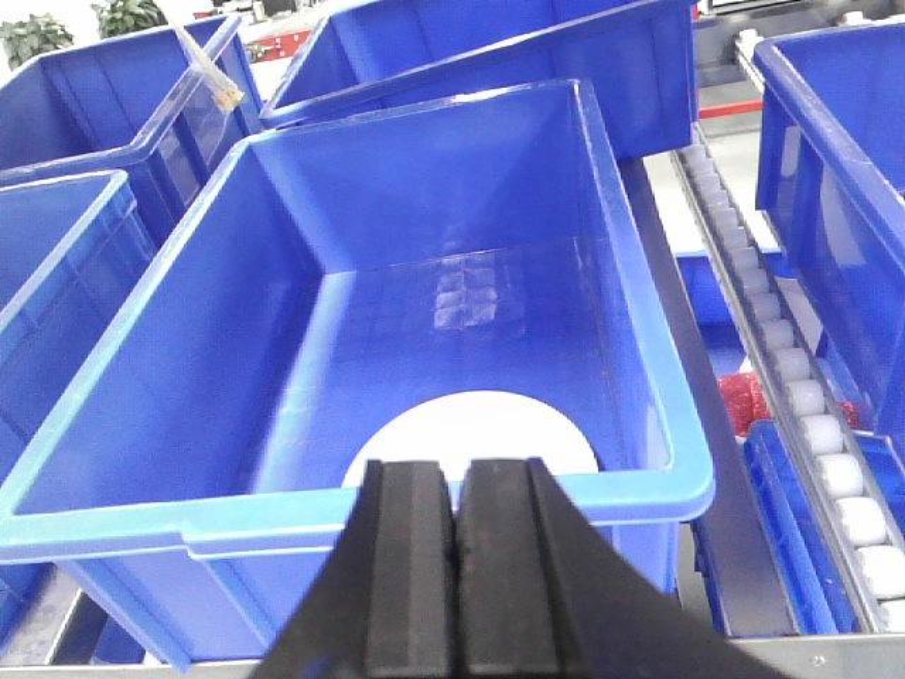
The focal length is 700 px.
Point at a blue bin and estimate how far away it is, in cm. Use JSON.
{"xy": [388, 53], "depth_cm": 108.6}
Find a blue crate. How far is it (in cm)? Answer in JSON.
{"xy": [365, 268], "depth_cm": 78.3}
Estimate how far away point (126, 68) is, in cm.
107.1
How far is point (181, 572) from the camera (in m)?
0.35
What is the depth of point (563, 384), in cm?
57.5
